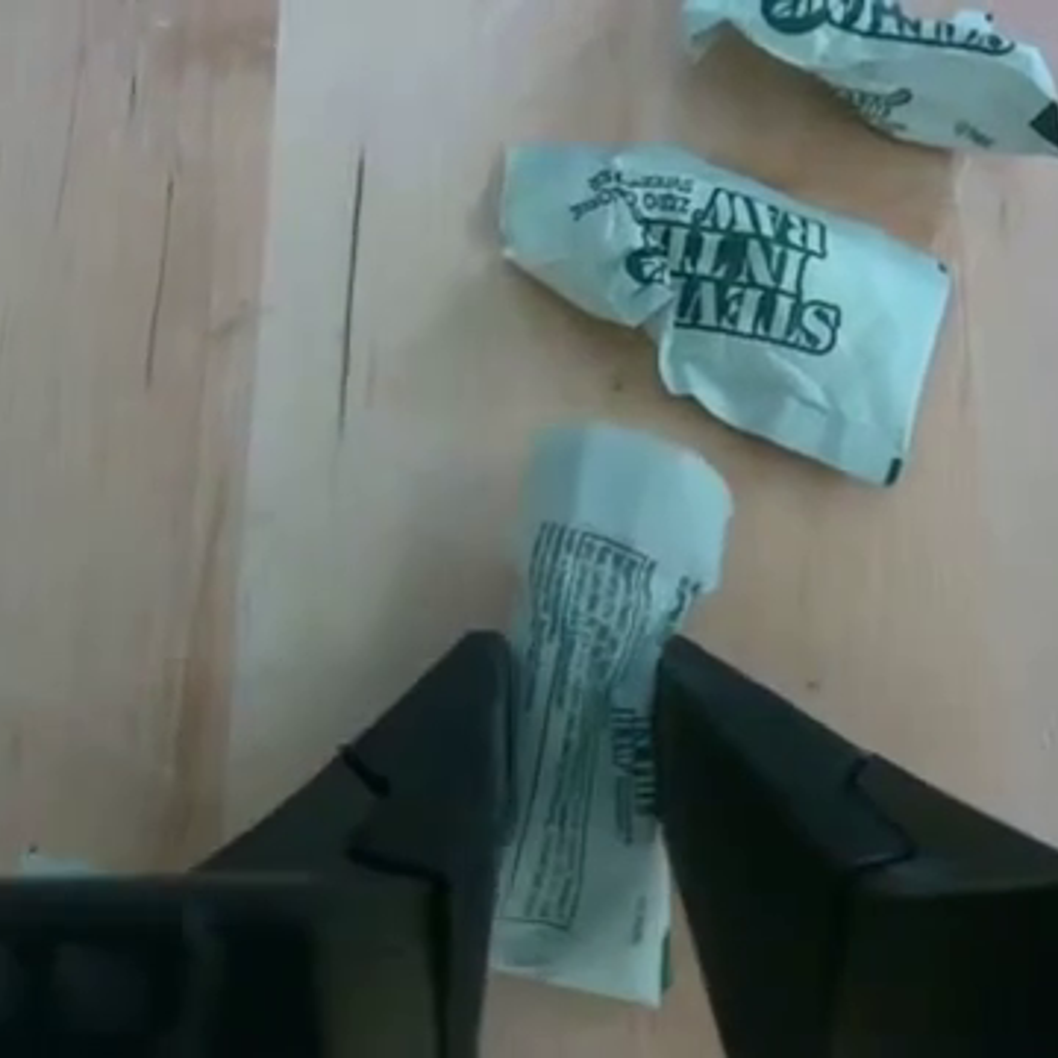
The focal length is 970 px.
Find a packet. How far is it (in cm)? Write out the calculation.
Position in the image: (789, 307)
Opposite edges: (503, 204), (924, 377)
Span in the image = sqrt((924 - 503)^2 + (377 - 204)^2) = 455 px
Real span ≈ 5.5 cm
Depth = focal length * real span / span in the image = 970 * 5.5 / 455 = 11.7 cm
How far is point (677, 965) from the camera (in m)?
0.11
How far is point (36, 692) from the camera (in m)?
0.11
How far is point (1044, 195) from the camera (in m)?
0.13
